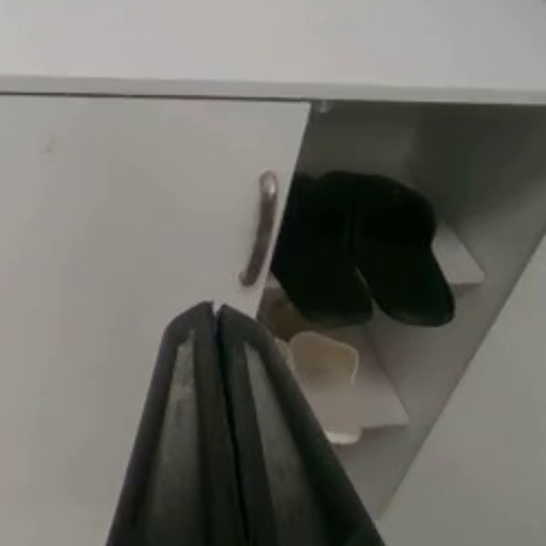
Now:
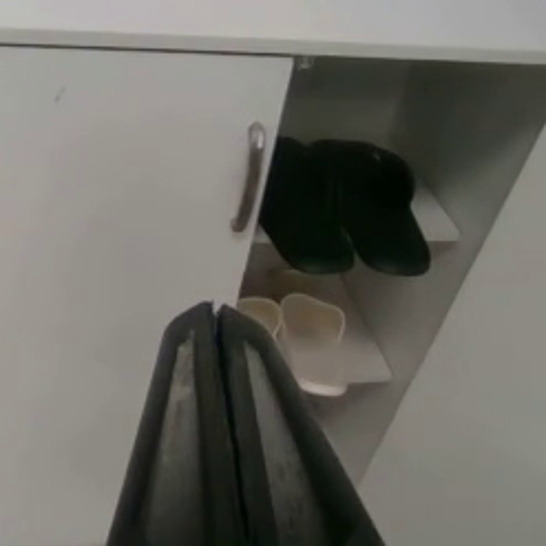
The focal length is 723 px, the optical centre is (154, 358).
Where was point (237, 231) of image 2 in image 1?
[247, 284]
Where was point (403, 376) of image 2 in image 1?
[423, 420]
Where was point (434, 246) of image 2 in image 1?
[457, 289]
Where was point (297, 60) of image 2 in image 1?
[314, 105]
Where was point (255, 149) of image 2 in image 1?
[267, 198]
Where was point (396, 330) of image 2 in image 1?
[415, 374]
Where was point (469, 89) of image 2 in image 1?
[495, 121]
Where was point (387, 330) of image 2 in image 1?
[406, 376]
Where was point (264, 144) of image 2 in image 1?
[276, 193]
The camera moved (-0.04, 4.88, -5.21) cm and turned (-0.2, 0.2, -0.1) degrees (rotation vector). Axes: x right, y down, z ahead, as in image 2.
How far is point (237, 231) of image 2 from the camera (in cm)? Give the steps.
Same point in image 1: (247, 284)
Lens distortion: small
Corrected for the turn = (247, 284) rotated by (0.2, -0.2, 0.1) degrees = (245, 282)
Shift in y = 282 - 231 = 51 px
Pixels from centre = 282 - 358 = -76 px
Depth = (focal length * move down - pixels from centre * move ahead) / shift = (723 * 4.88 - (-76) * (-5.21)) / 51 = (3528.24 - 395.96) / 51 = 3132.28 / 51 = 61.4 cm
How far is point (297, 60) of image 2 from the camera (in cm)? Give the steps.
Same point in image 1: (314, 105)
Lens distortion: small
Corrected for the turn = (314, 105) rotated by (0.2, -0.2, 0.1) degrees = (312, 103)
Shift in y = 103 - 60 = 43 px
Pixels from centre = 103 - 358 = -255 px
Depth = (focal length * move down - pixels from centre * move ahead) / shift = (723 * 4.88 - (-255) * (-5.21)) / 43 = (3528.24 - 1328.55) / 43 = 2199.69 / 43 = 51.2 cm
